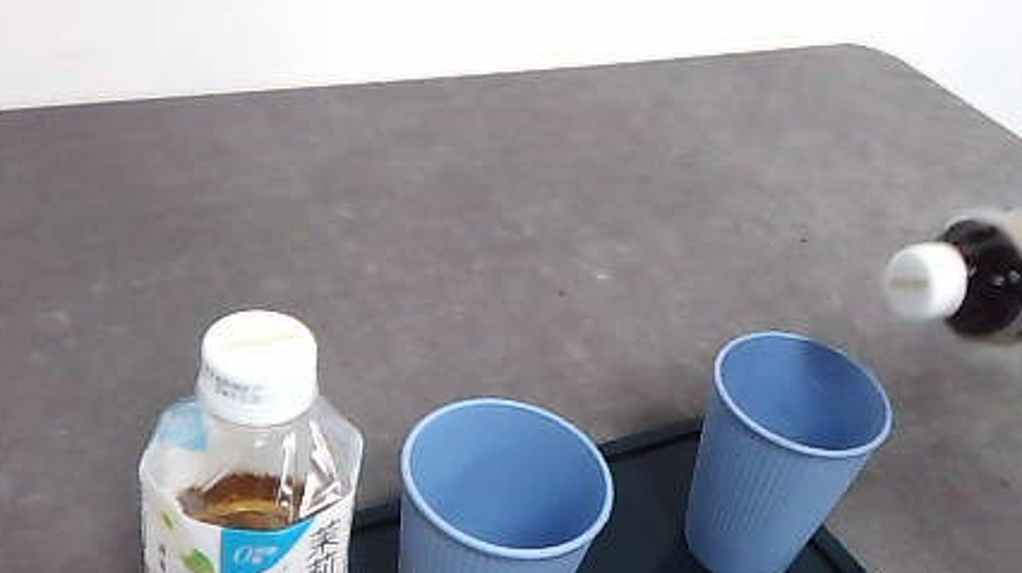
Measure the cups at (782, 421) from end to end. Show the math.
Actual size ~ 12.3 cm
Endpoints: (689, 548), (836, 350)
Size in pixels = sqrt((836 - 689)**2 + (548 - 350)**2) = 247 px
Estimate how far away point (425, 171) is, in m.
0.794
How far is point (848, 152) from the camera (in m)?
0.962
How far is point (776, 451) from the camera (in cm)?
47.7
